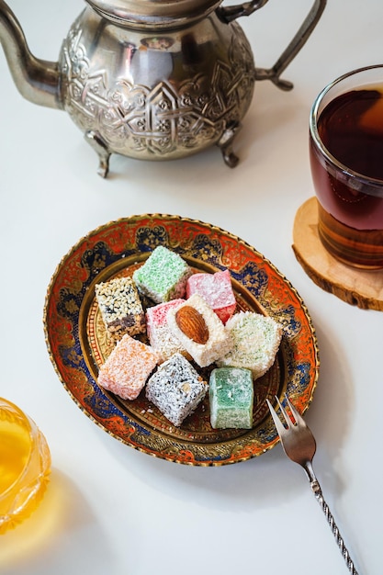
Q1. Would the ornate vintage plate go between two walls 2 inches apart?
A1. no

Q2. Would a 2 inches slot accommodate the turkish delight piece seen at (176, 388) widthwise?
A2. yes

Q3. What's the distance from my viewpoint to the ornate vintage plate?
A3. 23.6 inches

